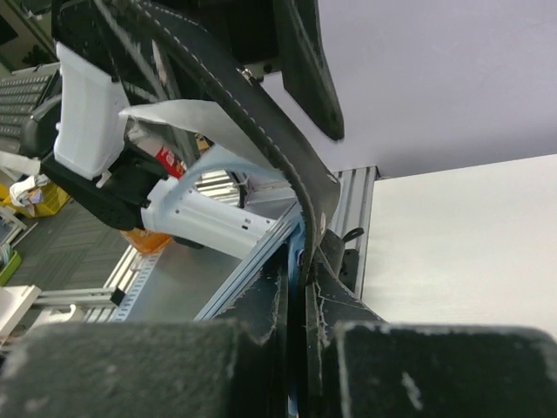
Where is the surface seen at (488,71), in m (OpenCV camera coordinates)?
(0.325, -0.212, 0.559)

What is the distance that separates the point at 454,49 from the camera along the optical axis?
1.803 ft

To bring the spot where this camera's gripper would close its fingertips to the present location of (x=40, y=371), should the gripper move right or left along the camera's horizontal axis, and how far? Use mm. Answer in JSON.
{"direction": "left", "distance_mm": 28}

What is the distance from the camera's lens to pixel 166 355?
0.033 m

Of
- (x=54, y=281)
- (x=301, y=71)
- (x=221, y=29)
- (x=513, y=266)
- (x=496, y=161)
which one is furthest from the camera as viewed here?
(x=54, y=281)

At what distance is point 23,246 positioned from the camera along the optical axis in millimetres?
3081

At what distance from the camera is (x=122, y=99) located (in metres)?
0.374

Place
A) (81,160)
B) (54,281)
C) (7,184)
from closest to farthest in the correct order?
(81,160) → (54,281) → (7,184)

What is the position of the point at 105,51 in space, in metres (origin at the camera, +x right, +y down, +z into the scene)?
(-0.135, -0.123, 0.303)

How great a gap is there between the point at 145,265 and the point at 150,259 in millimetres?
17

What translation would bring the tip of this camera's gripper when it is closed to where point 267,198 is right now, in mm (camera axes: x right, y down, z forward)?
(-30, -41, 674)

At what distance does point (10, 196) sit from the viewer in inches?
126.41

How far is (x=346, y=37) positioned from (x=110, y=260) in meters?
2.202

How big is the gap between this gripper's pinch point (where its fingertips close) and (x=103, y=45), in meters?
0.251

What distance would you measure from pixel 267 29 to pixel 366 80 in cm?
46.0

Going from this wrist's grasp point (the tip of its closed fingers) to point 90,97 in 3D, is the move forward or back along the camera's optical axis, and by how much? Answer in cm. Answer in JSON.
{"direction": "forward", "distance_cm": 20.8}

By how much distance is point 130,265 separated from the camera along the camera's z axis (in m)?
0.863

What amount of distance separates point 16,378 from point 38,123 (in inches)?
23.27

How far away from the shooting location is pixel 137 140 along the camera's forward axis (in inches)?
19.84

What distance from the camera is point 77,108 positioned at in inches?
14.81

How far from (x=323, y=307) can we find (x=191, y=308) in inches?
25.53

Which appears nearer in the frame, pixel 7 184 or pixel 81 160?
pixel 81 160

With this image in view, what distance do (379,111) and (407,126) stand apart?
59mm

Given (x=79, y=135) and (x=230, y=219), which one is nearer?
(x=79, y=135)

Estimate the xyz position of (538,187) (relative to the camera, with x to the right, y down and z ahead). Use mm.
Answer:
(401, -33, 552)

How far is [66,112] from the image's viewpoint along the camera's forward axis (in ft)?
1.275

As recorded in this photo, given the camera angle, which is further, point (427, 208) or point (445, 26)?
point (427, 208)
